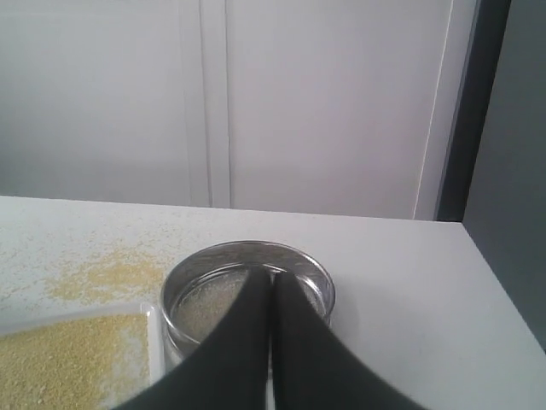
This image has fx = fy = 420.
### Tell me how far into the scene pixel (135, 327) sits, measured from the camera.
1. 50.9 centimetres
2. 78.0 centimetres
1. 50.9 centimetres

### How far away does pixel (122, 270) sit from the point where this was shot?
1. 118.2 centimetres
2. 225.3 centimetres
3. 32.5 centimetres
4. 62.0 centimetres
4. 62.0 centimetres

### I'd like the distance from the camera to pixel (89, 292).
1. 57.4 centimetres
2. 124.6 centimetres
1. 57.4 centimetres

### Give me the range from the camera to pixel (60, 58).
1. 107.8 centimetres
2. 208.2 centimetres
1. 107.8 centimetres

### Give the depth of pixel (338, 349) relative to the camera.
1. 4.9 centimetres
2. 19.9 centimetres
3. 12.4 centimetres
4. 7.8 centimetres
4. 7.8 centimetres

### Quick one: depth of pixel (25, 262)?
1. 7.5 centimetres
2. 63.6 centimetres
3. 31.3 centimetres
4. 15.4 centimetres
2. 63.6 centimetres

